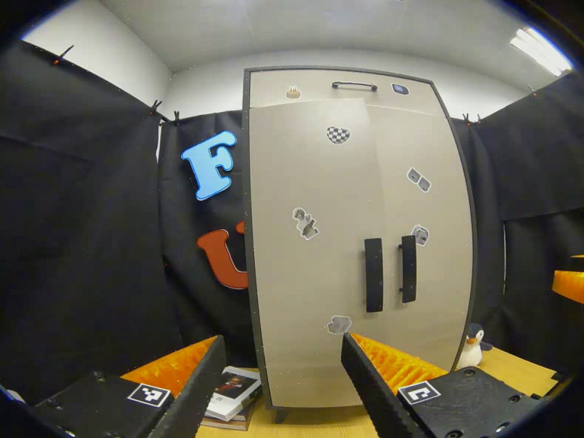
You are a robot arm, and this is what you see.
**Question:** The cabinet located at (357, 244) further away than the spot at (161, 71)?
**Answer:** No.

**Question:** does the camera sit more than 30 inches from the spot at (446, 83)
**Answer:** Yes.

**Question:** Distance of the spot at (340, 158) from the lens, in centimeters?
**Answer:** 43.5 centimeters.

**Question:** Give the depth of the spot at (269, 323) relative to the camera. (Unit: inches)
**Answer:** 16.0 inches.

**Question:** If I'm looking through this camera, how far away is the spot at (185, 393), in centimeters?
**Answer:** 6.4 centimeters.

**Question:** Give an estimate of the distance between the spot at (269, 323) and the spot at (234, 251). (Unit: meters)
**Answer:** 0.591 meters.

